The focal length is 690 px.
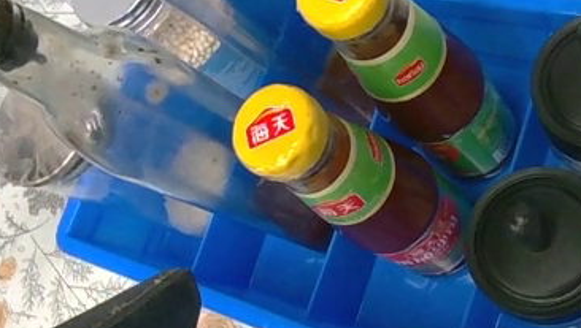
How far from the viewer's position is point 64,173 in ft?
1.141

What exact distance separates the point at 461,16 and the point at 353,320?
18.4 centimetres

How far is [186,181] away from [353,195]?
0.076 m

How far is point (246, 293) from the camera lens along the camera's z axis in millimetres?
406

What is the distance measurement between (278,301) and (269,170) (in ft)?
0.626

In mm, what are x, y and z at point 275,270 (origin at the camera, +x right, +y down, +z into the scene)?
(-8, 68, 444)

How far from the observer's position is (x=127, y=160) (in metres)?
0.281

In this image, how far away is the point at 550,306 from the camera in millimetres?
250

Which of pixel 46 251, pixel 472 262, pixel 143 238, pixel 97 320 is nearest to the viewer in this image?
pixel 97 320

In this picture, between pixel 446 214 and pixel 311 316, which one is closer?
pixel 446 214

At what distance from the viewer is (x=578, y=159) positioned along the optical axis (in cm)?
27.6

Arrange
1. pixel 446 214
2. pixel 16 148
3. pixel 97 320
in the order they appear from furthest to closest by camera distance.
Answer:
pixel 16 148
pixel 446 214
pixel 97 320

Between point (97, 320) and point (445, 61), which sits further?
point (445, 61)

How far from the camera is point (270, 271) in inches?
17.53

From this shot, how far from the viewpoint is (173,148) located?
0.286 m

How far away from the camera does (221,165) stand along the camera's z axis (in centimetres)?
30.9

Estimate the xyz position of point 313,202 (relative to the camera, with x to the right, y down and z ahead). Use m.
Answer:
(0.010, 0.015, 0.266)

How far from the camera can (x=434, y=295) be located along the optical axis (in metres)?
0.386

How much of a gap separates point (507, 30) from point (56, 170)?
23.6 centimetres

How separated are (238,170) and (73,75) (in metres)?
0.087

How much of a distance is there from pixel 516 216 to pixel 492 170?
0.150 meters

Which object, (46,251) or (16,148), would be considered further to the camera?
(46,251)

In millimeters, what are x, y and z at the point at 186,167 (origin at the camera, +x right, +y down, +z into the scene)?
(-42, 2, 295)
